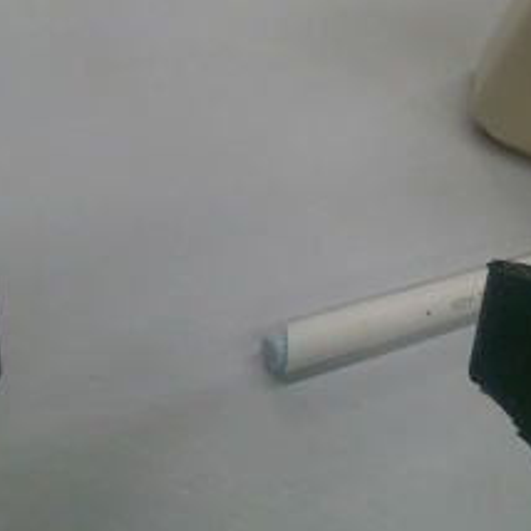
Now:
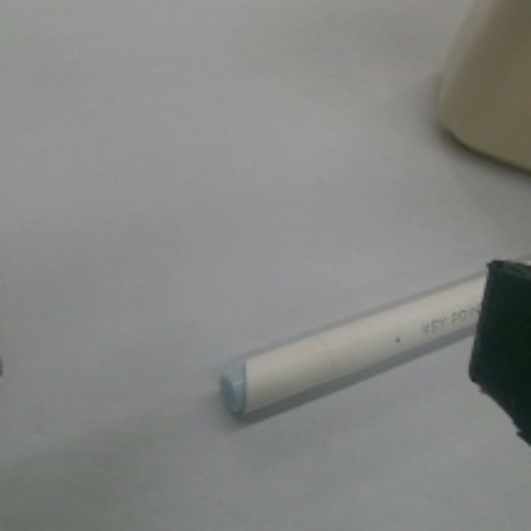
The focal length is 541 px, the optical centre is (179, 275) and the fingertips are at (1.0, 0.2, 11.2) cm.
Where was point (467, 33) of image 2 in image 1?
[503, 32]
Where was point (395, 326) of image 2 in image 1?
[426, 301]
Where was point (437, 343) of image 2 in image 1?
[465, 321]
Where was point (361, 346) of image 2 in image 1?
[394, 317]
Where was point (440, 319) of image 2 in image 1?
[468, 298]
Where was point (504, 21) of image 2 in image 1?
out of view
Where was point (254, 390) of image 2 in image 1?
[294, 353]
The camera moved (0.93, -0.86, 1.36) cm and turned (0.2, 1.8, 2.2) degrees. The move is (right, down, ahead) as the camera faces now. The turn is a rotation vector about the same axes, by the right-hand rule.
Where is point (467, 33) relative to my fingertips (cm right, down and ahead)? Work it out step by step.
Same point in image 1: (503, 32)
Lens distortion: small
With the camera's turn undone = (503, 32) rotated by (-0.2, -1.8, -2.2) degrees = (471, 27)
Shift in y = 27 − 33 = -6 px, too small to triangulate
Depth by eye ≈ 21.5 cm
Right of the camera ≈ 11.6 cm
Down from the camera ≈ -9.8 cm
Offset = (right, down, depth) − fingertips = (11.6, -9.8, 21.5) − (1.0, 0.2, 11.2) = (10.6, -10.0, 10.3) cm
Between the fingers? no
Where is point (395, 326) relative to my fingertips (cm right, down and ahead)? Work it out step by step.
Same point in image 1: (426, 301)
Lens distortion: small
With the camera's turn undone = (426, 301) rotated by (-0.2, -1.8, -2.2) degrees = (407, 293)
Shift in y = 293 − 326 = -33 px
Pixels from centre = 293 − 275 = 18 px
Depth = (focal length × move down − pixels from centre × move ahead) ÷ shift = (541 × (-0.86) − 18 × 1.36) ÷ (-33) = (-465.26 − 24.48) ÷ (-33) = -489.74 ÷ (-33) = 14.8 cm
Right of the camera = (x − centre x) × depth ÷ focal length = (395 − 179) × 14.8 ÷ 541 = 5.9 cm
Down from the camera = (y − centre y) × depth ÷ focal length = (326 − 275) × 14.8 ÷ 541 = 1.4 cm
Offset = (right, down, depth) − fingertips = (5.9, 1.4, 14.8) − (1.0, 0.2, 11.2) = (4.9, 1.2, 3.6) cm
Between the fingers? no
